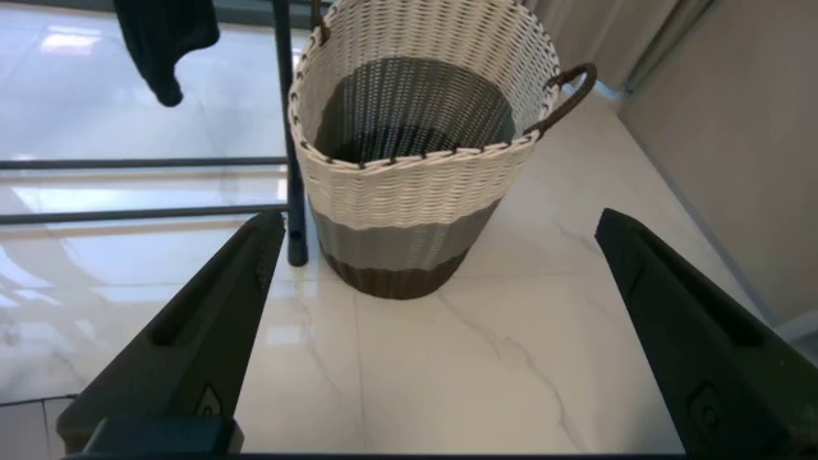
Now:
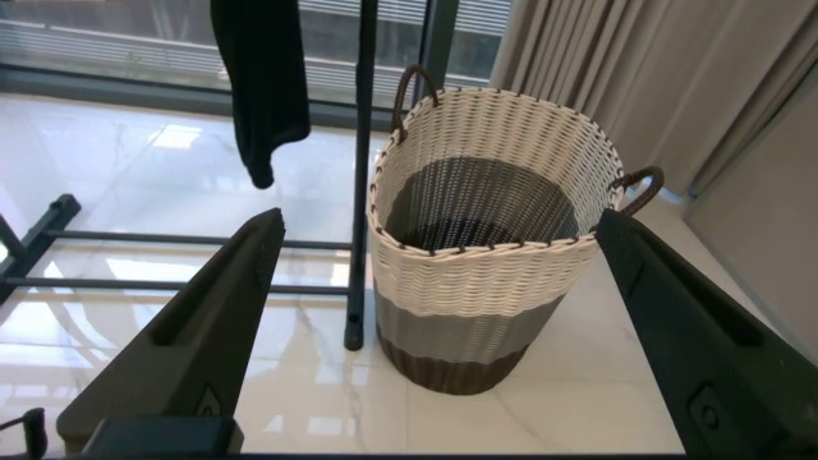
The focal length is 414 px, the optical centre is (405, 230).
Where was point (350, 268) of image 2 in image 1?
[288, 184]
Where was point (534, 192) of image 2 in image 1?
[473, 93]
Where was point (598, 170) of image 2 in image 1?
[536, 68]
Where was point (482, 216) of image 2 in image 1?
[421, 121]
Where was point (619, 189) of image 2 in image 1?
[554, 88]
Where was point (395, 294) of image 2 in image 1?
[330, 210]
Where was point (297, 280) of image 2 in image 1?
[232, 200]
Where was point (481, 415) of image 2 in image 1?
[426, 315]
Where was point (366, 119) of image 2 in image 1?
[283, 15]
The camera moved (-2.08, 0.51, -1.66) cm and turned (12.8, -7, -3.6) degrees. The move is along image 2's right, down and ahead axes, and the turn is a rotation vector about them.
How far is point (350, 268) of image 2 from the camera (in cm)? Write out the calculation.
Same point in image 1: (288, 184)
Lens distortion: small
With the camera's turn undone = (288, 184) rotated by (-12.8, 7, 3.6) degrees = (341, 271)
Shift in x = 341 - 350 = -9 px, too small to triangulate
Depth ≈ 99.4 cm
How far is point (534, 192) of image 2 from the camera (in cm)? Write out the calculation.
Same point in image 1: (473, 93)
Lens distortion: small
With the camera's turn undone = (473, 93) rotated by (-12.8, 7, 3.6) degrees = (528, 194)
Shift in x = 528 - 534 = -6 px, too small to triangulate
Depth ≈ 91.1 cm
